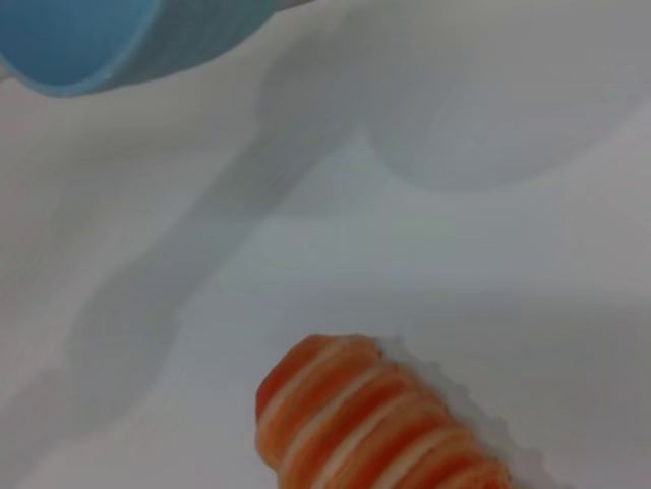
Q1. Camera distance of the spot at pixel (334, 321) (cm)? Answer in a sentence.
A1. Looking through the camera, the spot at pixel (334, 321) is about 27.4cm away.

